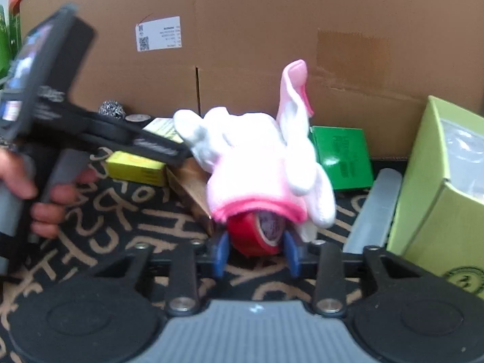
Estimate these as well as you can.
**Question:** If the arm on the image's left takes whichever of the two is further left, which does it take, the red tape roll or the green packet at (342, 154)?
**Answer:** The red tape roll.

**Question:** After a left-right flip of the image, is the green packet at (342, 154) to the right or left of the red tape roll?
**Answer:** Left.

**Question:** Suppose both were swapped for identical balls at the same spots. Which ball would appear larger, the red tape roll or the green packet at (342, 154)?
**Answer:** The red tape roll.

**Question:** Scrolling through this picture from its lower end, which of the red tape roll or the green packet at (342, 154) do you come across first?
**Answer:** The red tape roll.

